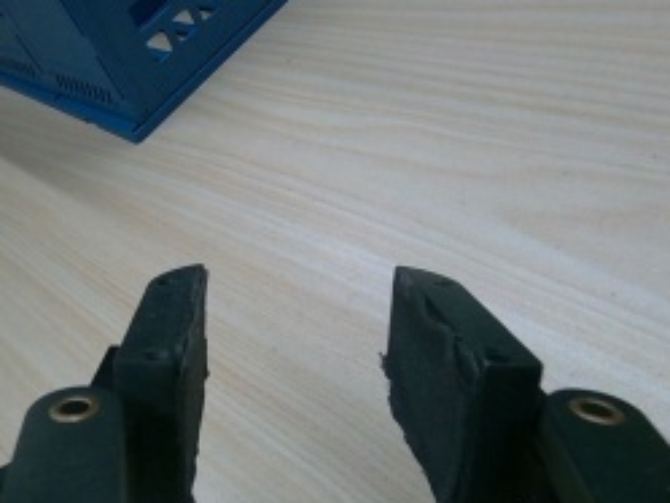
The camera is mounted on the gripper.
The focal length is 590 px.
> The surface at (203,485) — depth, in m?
0.168
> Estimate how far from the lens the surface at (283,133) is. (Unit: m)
0.260
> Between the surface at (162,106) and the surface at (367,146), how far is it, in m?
0.114
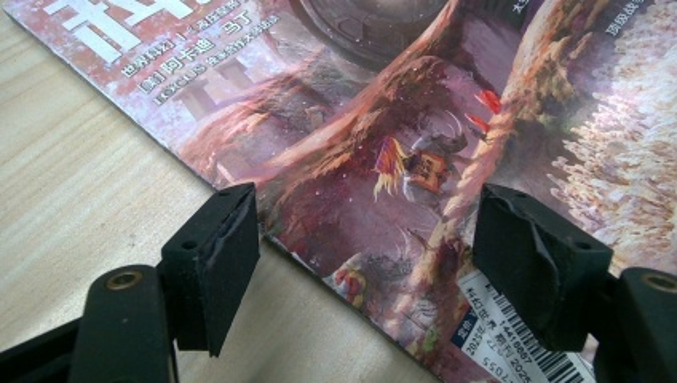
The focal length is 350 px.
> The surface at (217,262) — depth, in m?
0.068
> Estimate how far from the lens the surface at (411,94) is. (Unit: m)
0.123
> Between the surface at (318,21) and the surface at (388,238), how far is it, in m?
0.097
